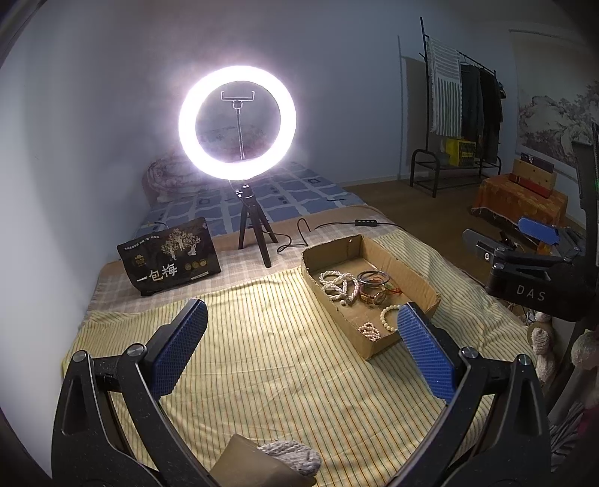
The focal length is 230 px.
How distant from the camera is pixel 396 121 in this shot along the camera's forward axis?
1.919 meters

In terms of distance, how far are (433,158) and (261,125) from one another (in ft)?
7.225

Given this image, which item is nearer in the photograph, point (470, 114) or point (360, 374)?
point (360, 374)

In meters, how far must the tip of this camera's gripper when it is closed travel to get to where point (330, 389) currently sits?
0.249

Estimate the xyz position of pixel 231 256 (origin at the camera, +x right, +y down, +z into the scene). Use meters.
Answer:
(-0.188, 0.056, 0.612)

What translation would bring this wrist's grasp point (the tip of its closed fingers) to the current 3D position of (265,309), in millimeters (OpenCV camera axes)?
(-69, 111, 310)

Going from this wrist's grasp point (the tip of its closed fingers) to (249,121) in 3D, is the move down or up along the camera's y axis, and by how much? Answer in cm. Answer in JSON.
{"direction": "up", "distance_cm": 28.8}

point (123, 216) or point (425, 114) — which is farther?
point (425, 114)

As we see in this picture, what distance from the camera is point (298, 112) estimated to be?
5.376ft

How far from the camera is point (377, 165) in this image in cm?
208.4

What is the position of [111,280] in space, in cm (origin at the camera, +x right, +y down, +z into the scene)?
(-57.4, 13.3, 51.7)

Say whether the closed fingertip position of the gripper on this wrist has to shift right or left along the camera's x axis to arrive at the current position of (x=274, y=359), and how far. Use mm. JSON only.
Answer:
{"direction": "left", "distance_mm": 41}

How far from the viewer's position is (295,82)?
150.7 cm

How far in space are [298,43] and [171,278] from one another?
1845 mm

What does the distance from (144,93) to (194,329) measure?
5.368 ft

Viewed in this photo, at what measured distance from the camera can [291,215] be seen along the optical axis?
0.851 meters

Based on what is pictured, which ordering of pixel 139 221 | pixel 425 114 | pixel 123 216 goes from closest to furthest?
1. pixel 123 216
2. pixel 139 221
3. pixel 425 114

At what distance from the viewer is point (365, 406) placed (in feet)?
0.827

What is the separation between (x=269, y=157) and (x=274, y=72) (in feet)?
4.595

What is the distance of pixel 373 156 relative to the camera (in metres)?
2.030

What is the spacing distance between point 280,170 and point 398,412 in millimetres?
1473

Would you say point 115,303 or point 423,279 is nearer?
point 423,279

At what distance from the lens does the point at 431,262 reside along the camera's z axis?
50.8 cm

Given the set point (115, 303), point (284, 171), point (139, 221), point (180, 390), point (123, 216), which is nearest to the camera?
point (180, 390)

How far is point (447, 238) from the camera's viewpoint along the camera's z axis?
120.0 centimetres

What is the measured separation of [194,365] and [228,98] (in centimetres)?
51.2

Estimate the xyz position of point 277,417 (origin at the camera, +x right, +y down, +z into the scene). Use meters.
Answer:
(-0.032, 0.252, 0.249)
